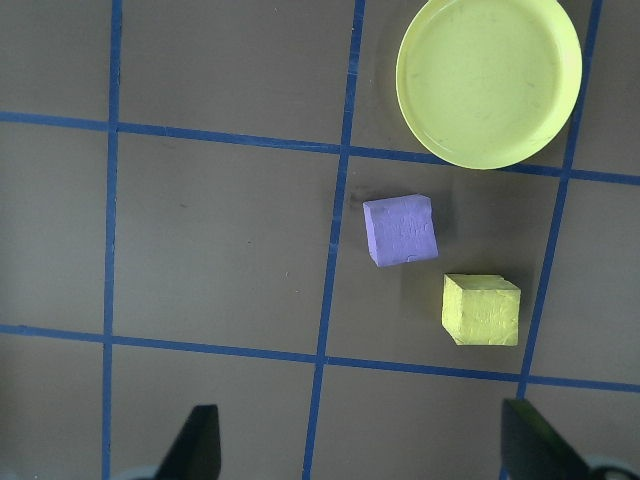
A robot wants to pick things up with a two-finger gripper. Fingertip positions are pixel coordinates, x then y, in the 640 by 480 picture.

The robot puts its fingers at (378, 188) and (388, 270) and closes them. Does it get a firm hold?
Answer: Yes

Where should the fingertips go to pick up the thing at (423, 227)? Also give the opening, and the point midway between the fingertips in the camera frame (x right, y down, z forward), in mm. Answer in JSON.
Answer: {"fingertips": [[356, 233], [437, 222]], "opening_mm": 84, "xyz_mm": [75, -12, 479]}

